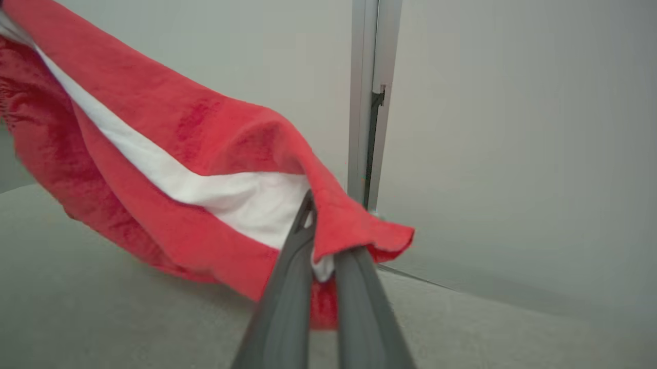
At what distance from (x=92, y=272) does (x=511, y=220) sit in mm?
619

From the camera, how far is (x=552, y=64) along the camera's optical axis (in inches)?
12.68

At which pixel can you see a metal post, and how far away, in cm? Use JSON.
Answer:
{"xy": [365, 102], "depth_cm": 43.1}

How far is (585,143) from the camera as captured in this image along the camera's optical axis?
0.349 m

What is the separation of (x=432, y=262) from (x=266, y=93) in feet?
1.602

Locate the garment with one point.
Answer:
(179, 122)

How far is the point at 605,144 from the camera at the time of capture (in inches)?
13.38

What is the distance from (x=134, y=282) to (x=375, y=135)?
1.311 feet

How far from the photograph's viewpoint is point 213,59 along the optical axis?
483 mm

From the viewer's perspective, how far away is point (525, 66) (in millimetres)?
333

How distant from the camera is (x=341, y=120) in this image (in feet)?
1.514

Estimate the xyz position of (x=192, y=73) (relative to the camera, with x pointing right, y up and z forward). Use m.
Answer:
(-0.274, 0.220, 0.512)

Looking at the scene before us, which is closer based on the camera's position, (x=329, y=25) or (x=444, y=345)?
(x=444, y=345)

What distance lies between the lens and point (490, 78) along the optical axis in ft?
1.161

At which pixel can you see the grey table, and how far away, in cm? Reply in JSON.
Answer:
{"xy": [103, 307], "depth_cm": 24.2}

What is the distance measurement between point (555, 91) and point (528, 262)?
0.312m

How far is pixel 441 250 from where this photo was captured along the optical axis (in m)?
0.519

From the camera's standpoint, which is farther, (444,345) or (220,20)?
(220,20)

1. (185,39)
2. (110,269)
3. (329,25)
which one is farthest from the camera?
(185,39)

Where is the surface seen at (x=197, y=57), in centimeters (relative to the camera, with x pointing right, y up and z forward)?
(-25.4, 24.3, 49.2)
